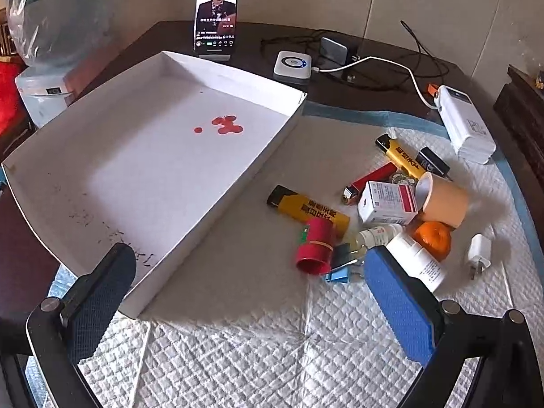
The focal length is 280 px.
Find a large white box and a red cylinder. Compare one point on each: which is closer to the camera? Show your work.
Large white box: pixel (137, 165), depth ≈ 28.7 cm
Red cylinder: pixel (313, 256), depth ≈ 19.8 cm
Comparison: 19.8 < 28.7
Answer: red cylinder
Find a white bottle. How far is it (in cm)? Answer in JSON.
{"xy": [415, 260], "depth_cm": 18.7}
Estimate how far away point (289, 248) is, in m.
0.231
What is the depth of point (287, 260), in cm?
22.4
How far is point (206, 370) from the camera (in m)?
0.161
